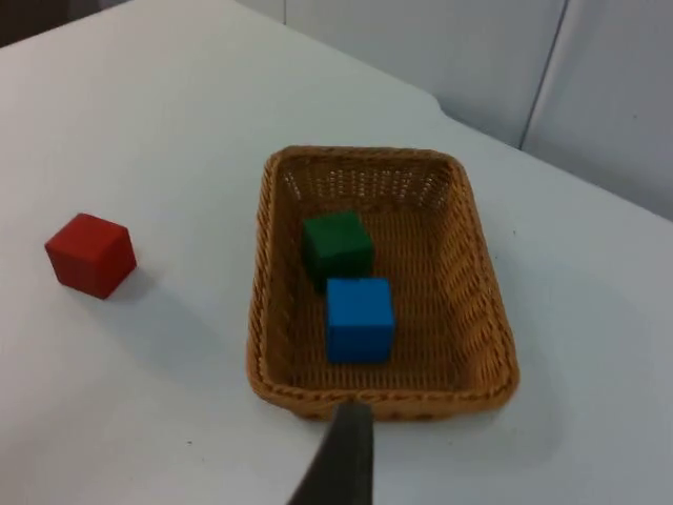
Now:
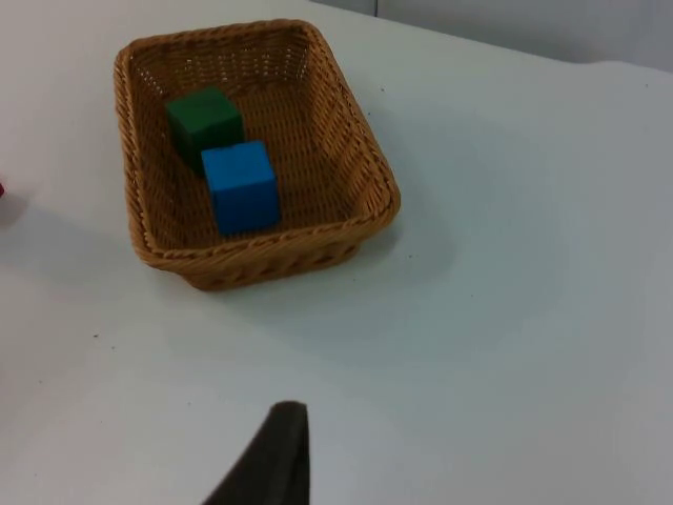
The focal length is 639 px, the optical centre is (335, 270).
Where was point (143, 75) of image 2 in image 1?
[287, 180]
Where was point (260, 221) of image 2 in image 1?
[368, 357]
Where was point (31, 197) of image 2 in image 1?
[160, 277]
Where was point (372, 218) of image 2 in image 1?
[486, 396]
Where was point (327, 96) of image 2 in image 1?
[460, 239]
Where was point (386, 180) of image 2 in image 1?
[507, 354]
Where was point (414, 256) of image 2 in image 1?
[519, 431]
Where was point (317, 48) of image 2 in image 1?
[459, 188]
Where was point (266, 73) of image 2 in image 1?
[402, 195]
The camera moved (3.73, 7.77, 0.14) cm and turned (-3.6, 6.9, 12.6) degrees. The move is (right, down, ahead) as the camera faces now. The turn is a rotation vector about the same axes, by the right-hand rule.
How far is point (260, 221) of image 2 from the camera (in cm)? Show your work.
Same point in image 1: (368, 357)
Lens distortion: small
Corrected for the turn = (368, 357) rotated by (3.6, -6.9, -12.6) degrees = (305, 316)
Parallax in y = 316 - 221 = 95 px
Pixels from centre = 316 - 270 = 46 px
Depth = (focal length * move down - pixels from centre * move ahead) / parallax = (639 * 7.77 - 46 * 0.14) / 95 = (4965.03 - 6.44) / 95 = 4958.59 / 95 = 52.2 cm
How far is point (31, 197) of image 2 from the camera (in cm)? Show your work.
Same point in image 1: (160, 277)
Lens distortion: small
Corrected for the turn = (160, 277) rotated by (3.6, -6.9, -12.6) degrees = (76, 285)
Parallax in y = 285 - 197 = 88 px
Pixels from centre = 285 - 270 = 15 px
Depth = (focal length * move down - pixels from centre * move ahead) / parallax = (639 * 7.77 - 15 * 0.14) / 88 = (4965.03 - 2.1) / 88 = 4962.93 / 88 = 56.4 cm
